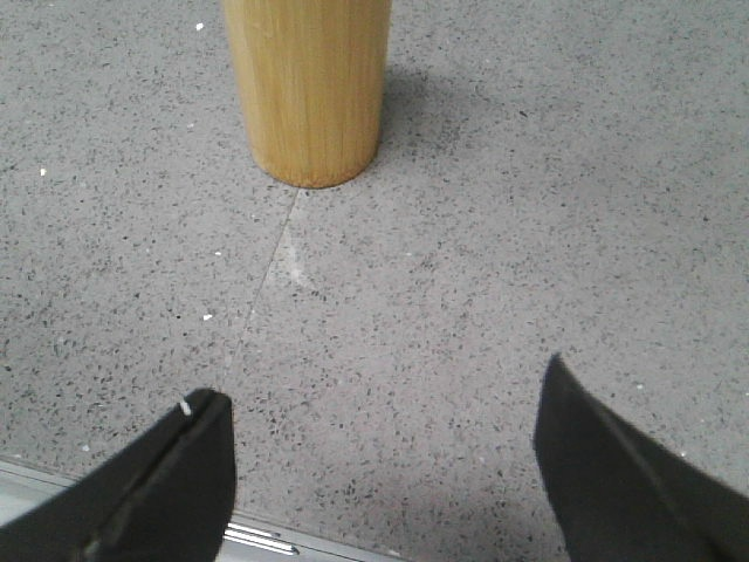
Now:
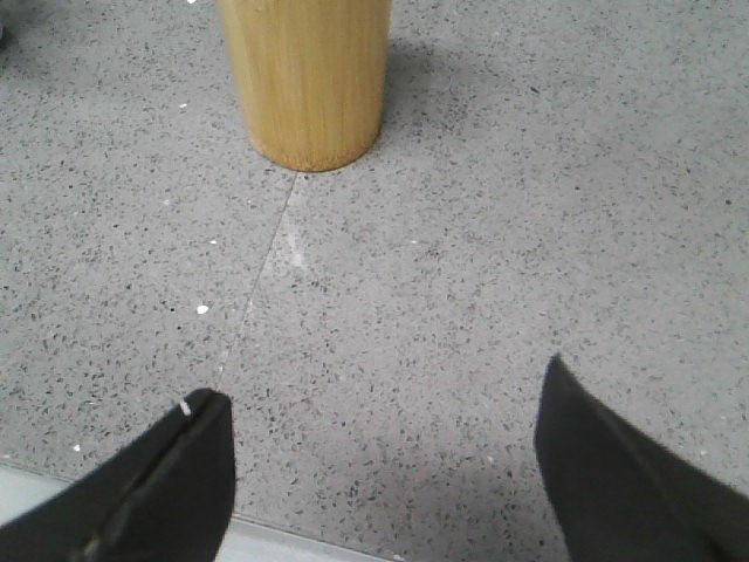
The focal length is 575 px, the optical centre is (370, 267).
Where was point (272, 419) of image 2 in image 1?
[273, 421]
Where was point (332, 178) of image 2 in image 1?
[332, 194]
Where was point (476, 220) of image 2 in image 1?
[468, 234]
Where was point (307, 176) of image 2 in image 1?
[307, 192]
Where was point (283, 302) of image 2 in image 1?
[285, 310]
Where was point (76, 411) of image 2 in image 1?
[85, 413]
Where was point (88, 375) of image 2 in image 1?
[97, 378]
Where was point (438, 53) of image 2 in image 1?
[432, 78]
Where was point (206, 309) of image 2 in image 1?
[211, 317]
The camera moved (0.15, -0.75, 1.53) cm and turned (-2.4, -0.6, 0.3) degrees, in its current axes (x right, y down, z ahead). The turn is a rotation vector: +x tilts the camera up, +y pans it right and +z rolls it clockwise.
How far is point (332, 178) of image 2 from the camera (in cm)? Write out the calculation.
Same point in image 1: (332, 194)
Lens distortion: small
With the camera's turn undone = (332, 194) rotated by (2.4, 0.6, -0.3) degrees = (337, 170)
Disparity in y = 170 - 178 = -8 px, too small to triangulate
Estimated depth ≈ 32.3 cm
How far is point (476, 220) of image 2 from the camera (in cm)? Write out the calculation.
Same point in image 1: (468, 234)
Lens distortion: small
With the camera's turn undone = (468, 234) rotated by (2.4, 0.6, -0.3) degrees = (474, 209)
Disparity in y = 209 - 220 = -11 px
Pixels from centre = 209 - 267 = -58 px
Depth = (focal length · move down - pixels from centre · move ahead) / disparity = (575 · (-0.75) - (-58) · 1.53) / (-11) = (-431.25 - (-88.74)) / (-11) = -342.51 / (-11) = 31.1 cm
